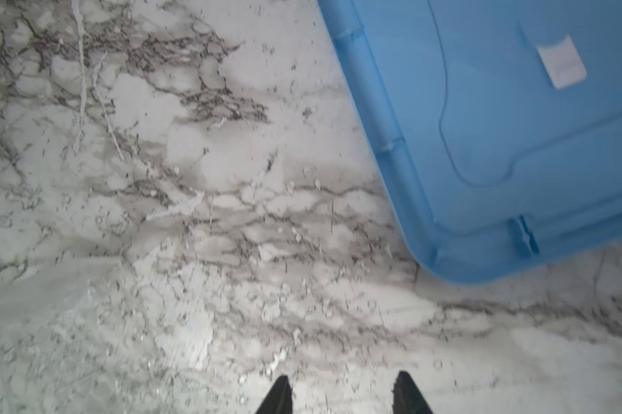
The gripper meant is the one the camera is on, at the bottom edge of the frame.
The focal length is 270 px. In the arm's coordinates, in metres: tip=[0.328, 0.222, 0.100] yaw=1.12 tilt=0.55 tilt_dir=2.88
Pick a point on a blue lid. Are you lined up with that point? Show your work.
Blue lid: pixel (551, 118)
Going straight down, the gripper lands at: (350, 327)
Error right in the picture ~ 0.122 m
Error up in the picture ~ 0.120 m
Picture right, in the arm's axes = (cos(yaw), sin(yaw)) = (cos(1.12), sin(1.12)) = (0.436, 0.900)
Picture up, in the arm's axes = (-sin(yaw), cos(yaw)) = (-0.900, 0.436)
Move = error right * picture right + error up * picture up = 0.122 * (0.436, 0.900) + 0.120 * (-0.900, 0.436) = (-0.055, 0.162) m
Goal = tip + move = (0.328, 0.222) + (-0.055, 0.162) = (0.273, 0.384) m
Length of the move = sqrt((-0.055)**2 + 0.162**2) = 0.171 m
Lined up (within 0.02 m)? 0.171 >= 0.02, so no
